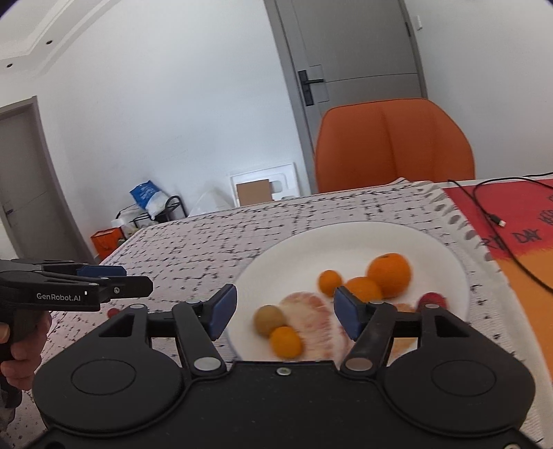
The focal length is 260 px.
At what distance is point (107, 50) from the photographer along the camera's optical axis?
1381 mm

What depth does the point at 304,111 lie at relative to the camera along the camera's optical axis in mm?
1507

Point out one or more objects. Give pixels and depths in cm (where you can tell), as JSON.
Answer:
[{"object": "red fruit", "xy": [432, 299]}, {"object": "white plate", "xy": [346, 238], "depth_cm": 28.0}, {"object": "red mat", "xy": [512, 214]}, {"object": "black cable", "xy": [494, 219]}, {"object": "brownish round fruit", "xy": [269, 320], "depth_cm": 19.8}]

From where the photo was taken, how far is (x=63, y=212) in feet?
6.339

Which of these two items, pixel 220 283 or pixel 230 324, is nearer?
pixel 230 324

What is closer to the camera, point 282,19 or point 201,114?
point 282,19

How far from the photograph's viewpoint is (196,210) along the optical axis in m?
1.732

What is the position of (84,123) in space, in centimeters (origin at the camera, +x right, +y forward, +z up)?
(-183.6, 170.1, 97.2)

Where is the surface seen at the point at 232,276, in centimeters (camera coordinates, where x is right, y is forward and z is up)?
(-6.4, 31.1, -5.9)

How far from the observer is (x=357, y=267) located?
258 mm

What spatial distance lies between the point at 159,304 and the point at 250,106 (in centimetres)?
154.1

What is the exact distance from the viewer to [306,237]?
0.289 metres

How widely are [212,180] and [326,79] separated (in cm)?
106.5

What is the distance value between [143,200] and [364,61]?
182.8 cm

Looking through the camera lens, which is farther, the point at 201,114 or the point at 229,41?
the point at 201,114

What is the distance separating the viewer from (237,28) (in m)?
1.287

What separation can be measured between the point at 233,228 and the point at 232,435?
41.3 cm

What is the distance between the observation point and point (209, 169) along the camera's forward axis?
5.885ft
